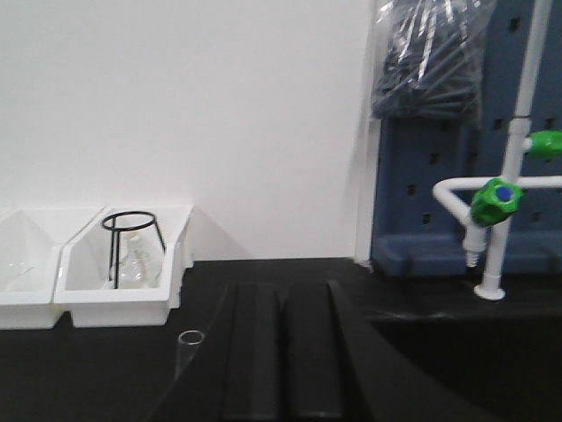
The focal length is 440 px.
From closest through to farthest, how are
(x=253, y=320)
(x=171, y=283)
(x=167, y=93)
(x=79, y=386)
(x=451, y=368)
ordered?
(x=253, y=320) < (x=79, y=386) < (x=171, y=283) < (x=451, y=368) < (x=167, y=93)

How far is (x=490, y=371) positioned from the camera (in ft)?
2.271

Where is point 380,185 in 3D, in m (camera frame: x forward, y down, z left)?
(0.792, -0.046, -0.180)

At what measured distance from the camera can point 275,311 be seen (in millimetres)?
100

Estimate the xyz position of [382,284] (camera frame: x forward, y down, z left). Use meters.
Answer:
(0.756, 0.125, -0.173)

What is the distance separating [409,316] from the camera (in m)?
0.665

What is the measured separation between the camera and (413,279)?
765mm

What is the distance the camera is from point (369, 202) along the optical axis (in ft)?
2.669

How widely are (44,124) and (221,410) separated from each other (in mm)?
810

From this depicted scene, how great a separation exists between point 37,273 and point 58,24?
420mm

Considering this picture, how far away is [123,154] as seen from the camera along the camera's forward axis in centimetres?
77.8

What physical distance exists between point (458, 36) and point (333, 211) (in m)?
0.357

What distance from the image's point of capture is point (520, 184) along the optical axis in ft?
2.147

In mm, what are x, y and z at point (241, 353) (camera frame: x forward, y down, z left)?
(86, 27, 8)

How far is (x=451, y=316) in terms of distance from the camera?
667 mm

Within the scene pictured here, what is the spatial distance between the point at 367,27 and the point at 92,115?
1.607ft

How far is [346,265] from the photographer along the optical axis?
32.55 inches

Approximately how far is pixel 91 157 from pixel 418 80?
564 mm

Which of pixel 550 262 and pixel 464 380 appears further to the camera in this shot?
pixel 550 262

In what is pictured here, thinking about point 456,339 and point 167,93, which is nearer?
point 456,339

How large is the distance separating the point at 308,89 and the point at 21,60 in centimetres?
47.7

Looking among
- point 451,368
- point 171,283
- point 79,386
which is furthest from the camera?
point 451,368
